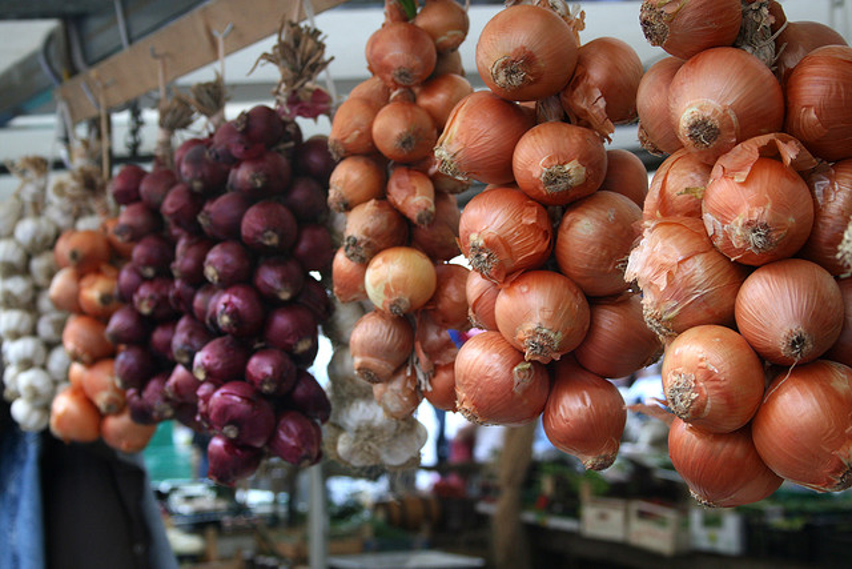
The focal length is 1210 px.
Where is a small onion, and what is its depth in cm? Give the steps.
Pixel: (585, 415)
Opposite edges: (563, 359), (605, 468)
Size in the image = √((605 − 563)² + (468 − 359)²) = 117 px
Real size ≈ 8.1 cm
Distance from the camera = focal length × real size / size in the image = 1210 × 8.1 / 117 = 83.8 cm
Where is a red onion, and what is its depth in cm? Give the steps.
Pixel: (241, 413)
Opposite edges: (213, 393), (269, 435)
Size in the image = √((269 − 213)² + (435 − 393)²) = 70 px
Real size ≈ 6.2 cm
Distance from the camera = focal length × real size / size in the image = 1210 × 6.2 / 70 = 107.2 cm
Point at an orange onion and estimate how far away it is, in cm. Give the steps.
Pixel: (683, 277)
Opposite edges: (648, 221), (711, 323)
Size in the image = √((711 − 648)² + (323 − 221)²) = 120 px
Real size ≈ 7.3 cm
Distance from the camera = focal length × real size / size in the image = 1210 × 7.3 / 120 = 73.6 cm
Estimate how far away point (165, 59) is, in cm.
141.6
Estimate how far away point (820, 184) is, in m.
0.730
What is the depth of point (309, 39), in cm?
114.5
